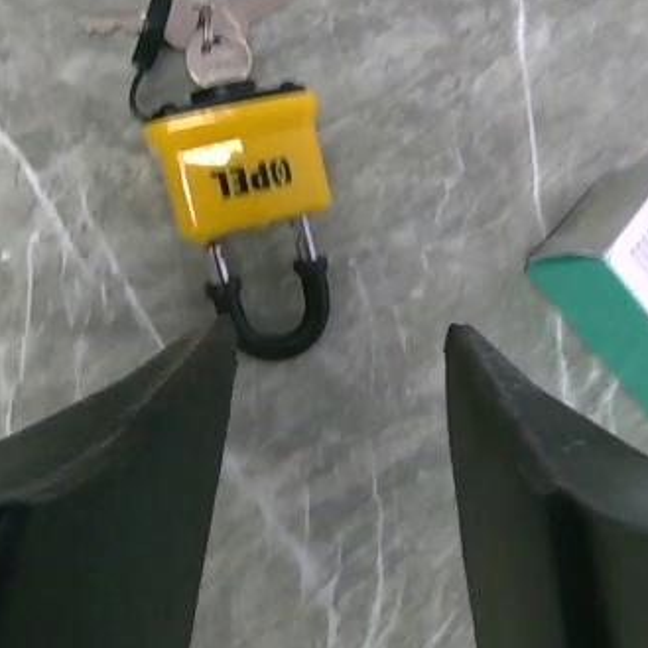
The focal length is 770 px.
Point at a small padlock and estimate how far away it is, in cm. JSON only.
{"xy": [239, 154], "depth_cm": 21.3}
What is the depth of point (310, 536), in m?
0.24
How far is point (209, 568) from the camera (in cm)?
22.6
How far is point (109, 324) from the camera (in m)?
0.22
